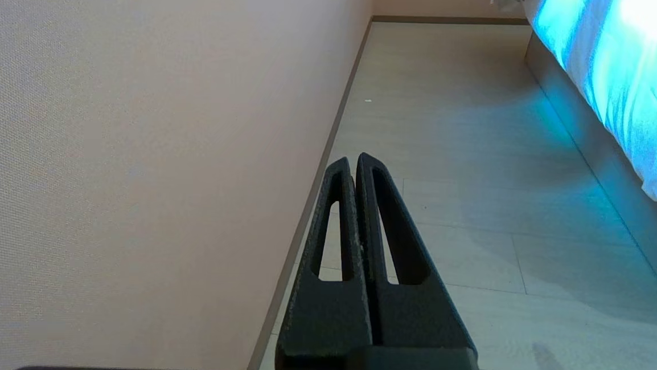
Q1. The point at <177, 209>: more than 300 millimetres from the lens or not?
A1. yep

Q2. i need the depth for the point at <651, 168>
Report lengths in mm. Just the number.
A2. 668

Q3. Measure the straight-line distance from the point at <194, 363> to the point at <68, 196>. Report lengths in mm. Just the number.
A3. 323

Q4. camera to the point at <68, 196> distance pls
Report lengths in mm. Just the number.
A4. 268

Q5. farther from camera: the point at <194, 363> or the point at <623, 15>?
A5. point at <623, 15>

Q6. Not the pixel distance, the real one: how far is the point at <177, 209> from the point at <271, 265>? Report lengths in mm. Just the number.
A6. 417

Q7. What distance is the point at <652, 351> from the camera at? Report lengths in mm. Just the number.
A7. 758

